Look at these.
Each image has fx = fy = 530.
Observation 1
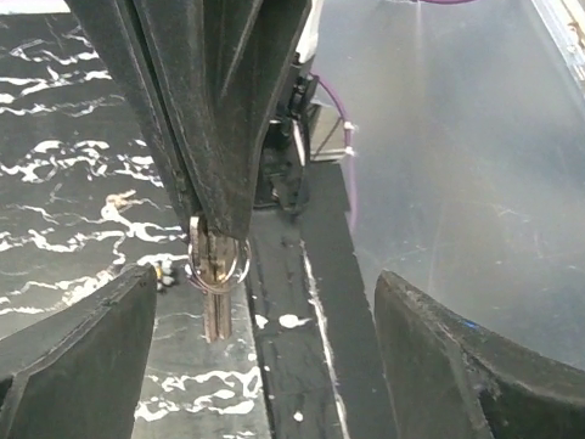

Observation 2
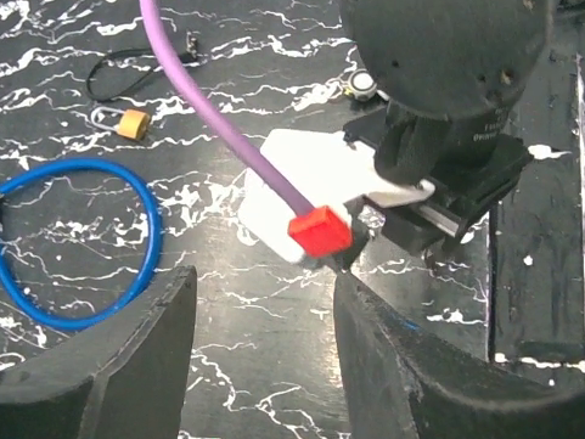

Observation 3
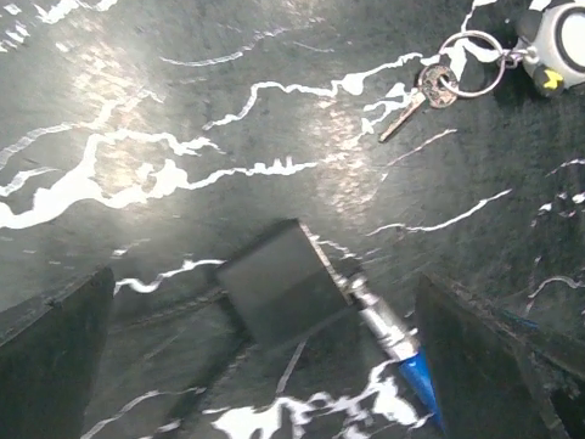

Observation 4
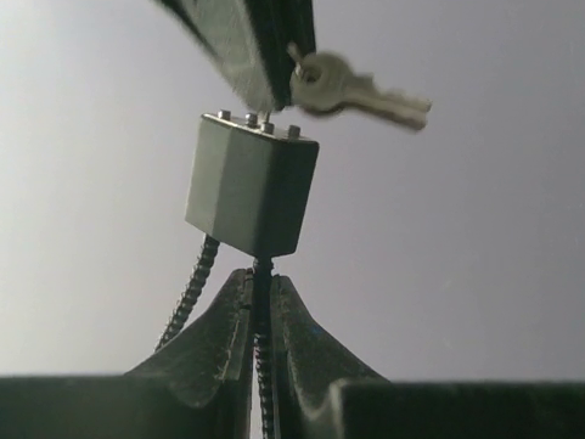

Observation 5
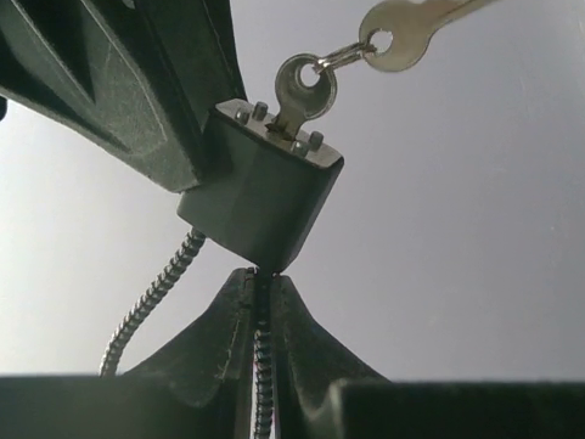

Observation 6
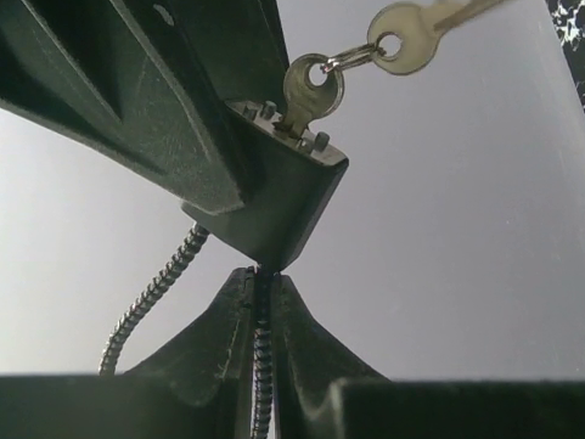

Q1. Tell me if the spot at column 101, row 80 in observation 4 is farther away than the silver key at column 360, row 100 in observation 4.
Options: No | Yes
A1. Yes

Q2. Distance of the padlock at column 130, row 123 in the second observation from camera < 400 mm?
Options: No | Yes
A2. No

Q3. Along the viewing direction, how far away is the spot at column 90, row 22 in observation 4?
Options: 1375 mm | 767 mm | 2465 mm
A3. 767 mm

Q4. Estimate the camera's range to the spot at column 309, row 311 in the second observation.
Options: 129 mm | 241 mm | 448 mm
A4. 448 mm

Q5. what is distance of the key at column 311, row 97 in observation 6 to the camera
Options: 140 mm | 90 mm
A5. 140 mm

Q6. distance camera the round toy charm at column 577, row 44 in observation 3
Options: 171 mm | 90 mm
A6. 171 mm

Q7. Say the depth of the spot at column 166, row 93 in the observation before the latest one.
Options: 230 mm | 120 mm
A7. 120 mm

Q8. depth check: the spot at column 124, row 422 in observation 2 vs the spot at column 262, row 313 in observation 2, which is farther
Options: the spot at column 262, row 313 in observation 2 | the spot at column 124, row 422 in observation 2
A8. the spot at column 262, row 313 in observation 2

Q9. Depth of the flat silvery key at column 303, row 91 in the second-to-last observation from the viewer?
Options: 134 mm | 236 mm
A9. 134 mm

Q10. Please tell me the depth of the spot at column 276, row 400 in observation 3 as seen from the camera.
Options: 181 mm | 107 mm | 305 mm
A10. 181 mm

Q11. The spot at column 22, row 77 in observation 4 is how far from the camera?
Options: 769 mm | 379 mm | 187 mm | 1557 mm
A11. 769 mm

